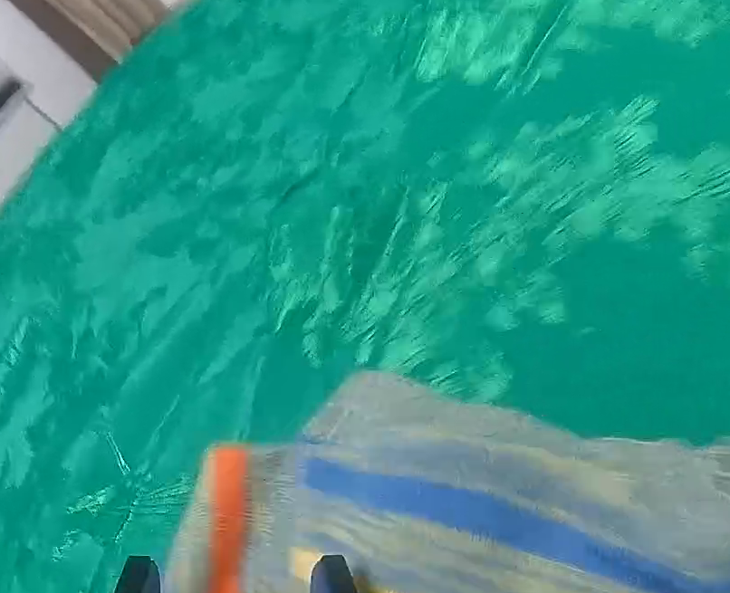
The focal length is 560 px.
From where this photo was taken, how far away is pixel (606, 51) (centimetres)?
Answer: Somewhere near 28 centimetres.
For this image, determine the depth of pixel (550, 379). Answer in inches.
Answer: Depth: 7 inches.
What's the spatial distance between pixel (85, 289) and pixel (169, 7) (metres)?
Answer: Roughly 1.74 metres in a straight line.
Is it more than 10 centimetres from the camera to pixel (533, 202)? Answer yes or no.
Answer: Yes.
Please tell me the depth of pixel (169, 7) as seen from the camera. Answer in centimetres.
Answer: About 171 centimetres.
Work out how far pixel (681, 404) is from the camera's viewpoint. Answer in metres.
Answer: I'd say 0.15 metres.
